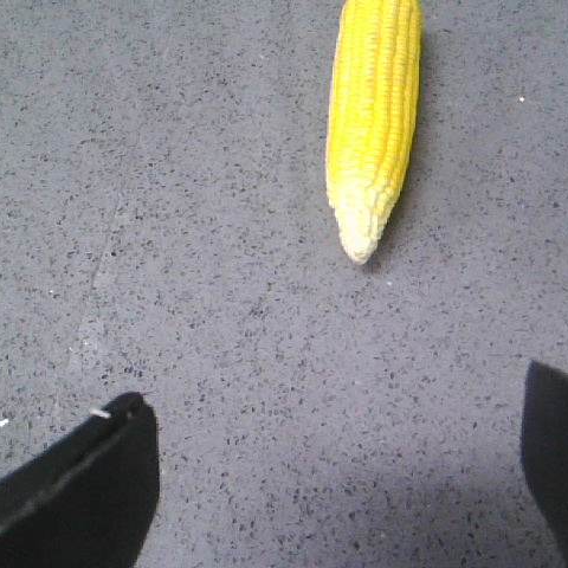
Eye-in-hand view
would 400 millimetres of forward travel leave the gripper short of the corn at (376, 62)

Nope

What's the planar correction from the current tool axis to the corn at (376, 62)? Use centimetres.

Right 1.9 centimetres / up 6.5 centimetres

